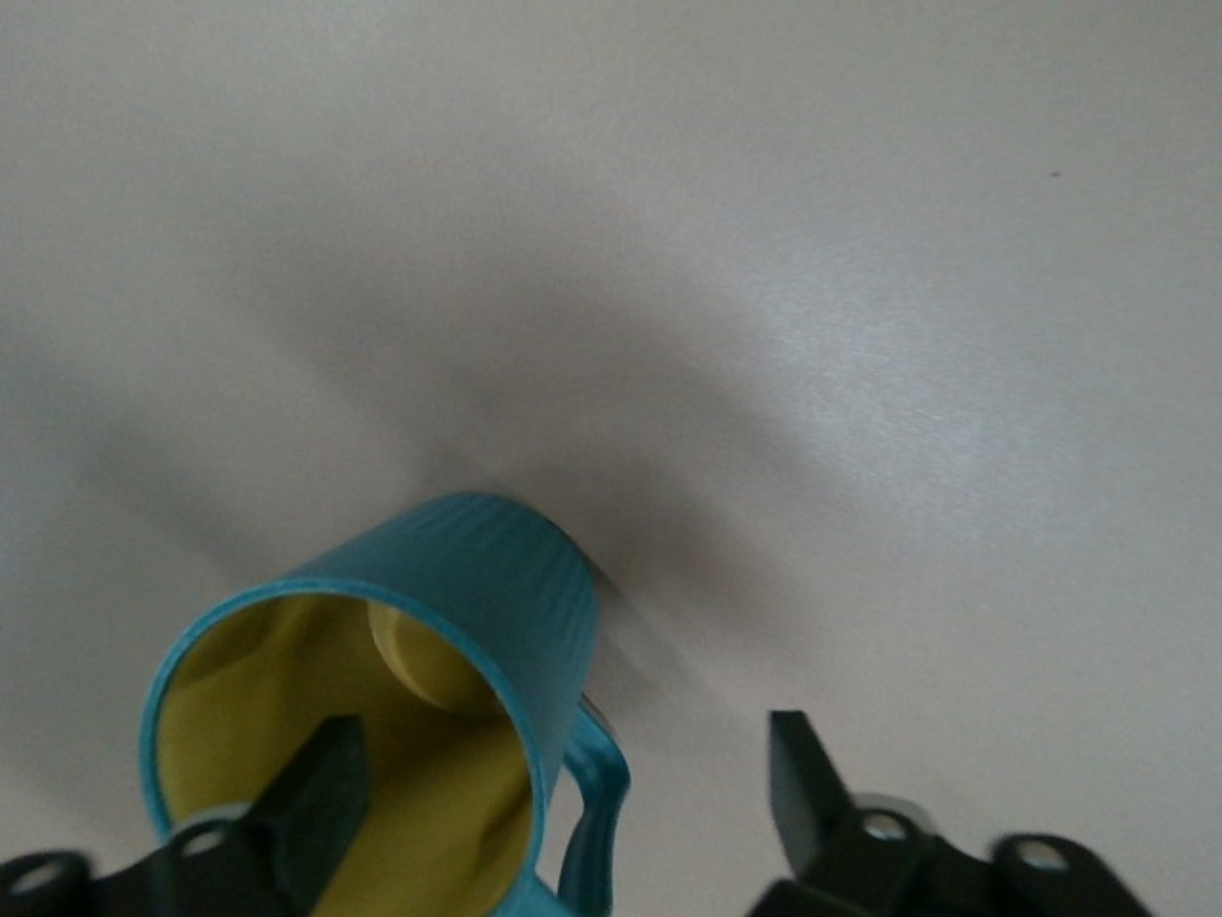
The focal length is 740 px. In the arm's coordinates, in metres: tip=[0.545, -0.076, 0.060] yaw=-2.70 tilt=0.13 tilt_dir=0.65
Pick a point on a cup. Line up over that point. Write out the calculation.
Cup: at (443, 629)
Spot straight below the gripper: (567, 730)
Error right in the picture ≈ -0.020 m
Error up in the picture ≈ 0.030 m
Picture right, in the arm's axes = (cos(yaw), sin(yaw)) = (cos(-2.70), sin(-2.70)) = (-0.904, -0.427)
Picture up, in the arm's axes = (-sin(yaw), cos(yaw)) = (0.427, -0.904)
Move = error right × picture right + error up × picture up = -0.020 × (-0.904, -0.427) + 0.030 × (0.427, -0.904) = (0.031, -0.019) m
New position = tip + move = (0.545, -0.076) + (0.031, -0.019) = (0.576, -0.095) m
Distance to move = √(0.031² + (-0.019)²) = 0.036 m
Lined up before moving (within 0.02 m)? 0.036 ≥ 0.02, so no
